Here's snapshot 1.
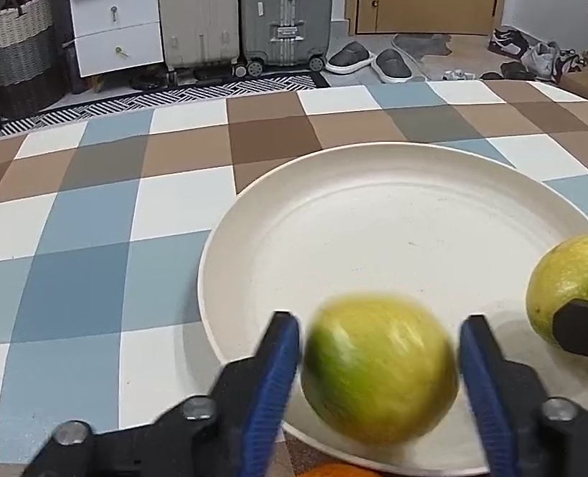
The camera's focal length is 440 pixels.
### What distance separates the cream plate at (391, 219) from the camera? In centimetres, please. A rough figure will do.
24 centimetres from the camera.

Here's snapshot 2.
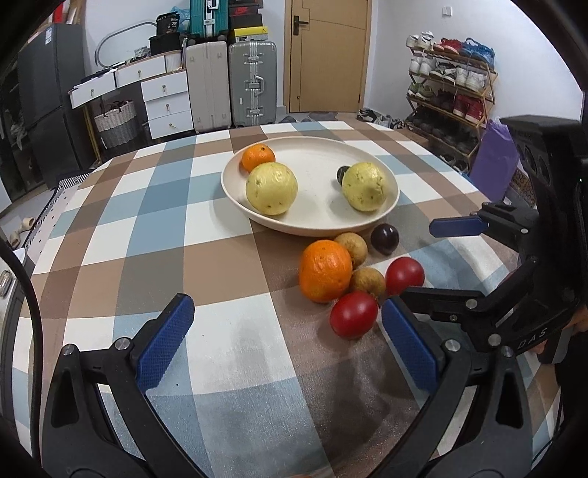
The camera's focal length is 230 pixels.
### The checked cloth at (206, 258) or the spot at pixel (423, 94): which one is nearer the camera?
The checked cloth at (206, 258) sits closer.

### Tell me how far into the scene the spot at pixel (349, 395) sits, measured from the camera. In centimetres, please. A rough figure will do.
Roughly 10 centimetres.

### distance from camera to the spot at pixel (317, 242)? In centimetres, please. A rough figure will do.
I'd say 15 centimetres.

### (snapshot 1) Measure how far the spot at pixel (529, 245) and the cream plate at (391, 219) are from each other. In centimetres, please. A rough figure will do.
8 centimetres or so.

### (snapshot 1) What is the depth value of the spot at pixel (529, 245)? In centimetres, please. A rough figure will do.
Around 22 centimetres.

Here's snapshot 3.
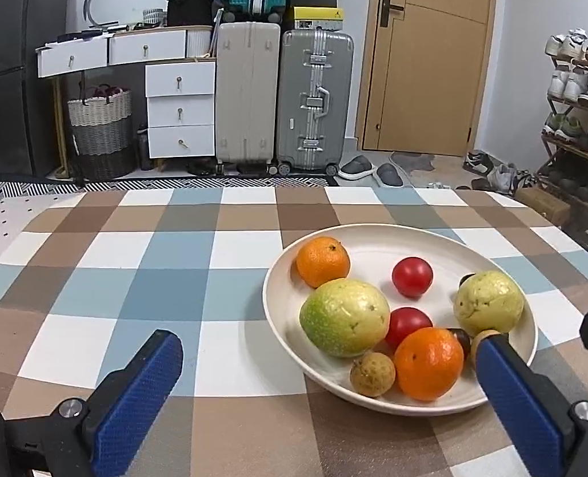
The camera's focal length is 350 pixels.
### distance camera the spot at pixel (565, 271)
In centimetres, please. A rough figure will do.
About 31 centimetres.

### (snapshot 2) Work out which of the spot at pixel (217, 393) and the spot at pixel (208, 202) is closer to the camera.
The spot at pixel (217, 393), by the look of it.

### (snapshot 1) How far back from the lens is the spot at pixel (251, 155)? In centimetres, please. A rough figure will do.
Depth: 31 centimetres.

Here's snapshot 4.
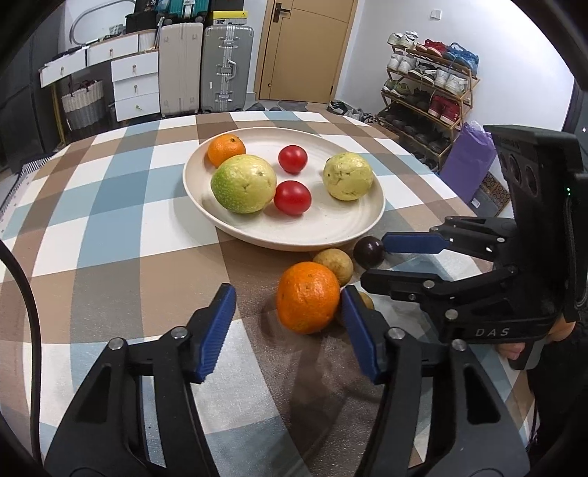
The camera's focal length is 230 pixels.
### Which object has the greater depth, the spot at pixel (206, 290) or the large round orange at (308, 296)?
Probably the spot at pixel (206, 290).

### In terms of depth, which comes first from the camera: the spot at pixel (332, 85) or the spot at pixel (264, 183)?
Pretty sure it's the spot at pixel (264, 183).

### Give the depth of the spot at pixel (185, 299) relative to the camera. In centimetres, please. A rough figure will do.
About 13 centimetres.

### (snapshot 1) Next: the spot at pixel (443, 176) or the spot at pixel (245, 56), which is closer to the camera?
Going with the spot at pixel (443, 176).

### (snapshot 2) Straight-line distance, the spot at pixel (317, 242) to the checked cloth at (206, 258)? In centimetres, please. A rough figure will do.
Best guess: 10 centimetres.

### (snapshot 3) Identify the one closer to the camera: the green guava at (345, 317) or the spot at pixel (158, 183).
Looks like the green guava at (345, 317).

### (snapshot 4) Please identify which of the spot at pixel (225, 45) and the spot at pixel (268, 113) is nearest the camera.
Closer: the spot at pixel (268, 113)

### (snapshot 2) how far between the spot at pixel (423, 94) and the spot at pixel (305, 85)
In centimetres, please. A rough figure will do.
Close to 136 centimetres.

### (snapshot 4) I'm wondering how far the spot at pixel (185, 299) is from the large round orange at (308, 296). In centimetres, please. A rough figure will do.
Approximately 8 centimetres.

